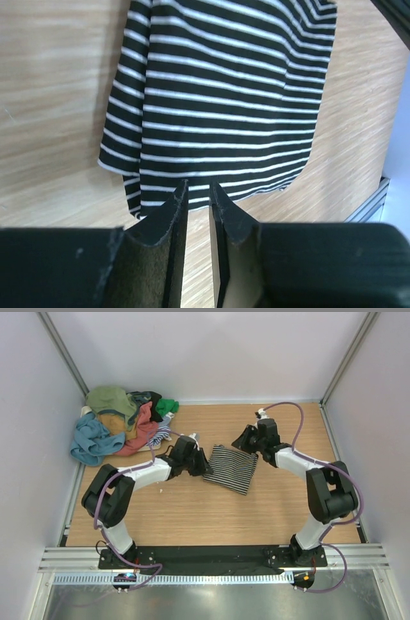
What is the forward (approach-axis) distance from the jaw tips to the striped cloth at (218, 96)?
5.9 cm
In which lateral direction, left or right, does the striped cloth at (218, 96) sit relative to the gripper?
right
